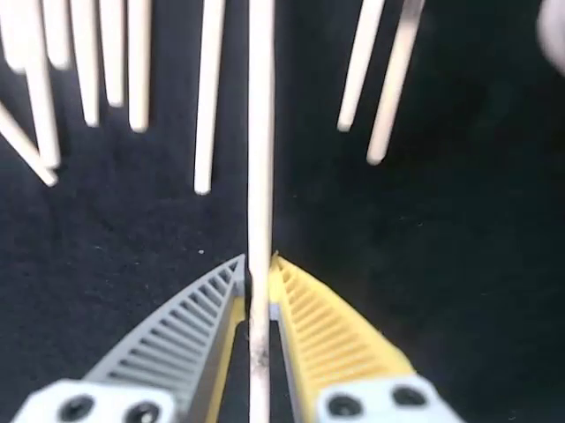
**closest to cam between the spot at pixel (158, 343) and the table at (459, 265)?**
The spot at pixel (158, 343).

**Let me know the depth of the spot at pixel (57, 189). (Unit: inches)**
5.9 in.

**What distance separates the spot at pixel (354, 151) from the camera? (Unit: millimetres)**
145 mm.

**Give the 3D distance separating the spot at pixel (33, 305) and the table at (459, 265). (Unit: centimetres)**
18.8 cm.

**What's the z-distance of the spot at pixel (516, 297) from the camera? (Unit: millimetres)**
184 mm.

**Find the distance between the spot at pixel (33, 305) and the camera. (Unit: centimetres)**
17.9 cm.

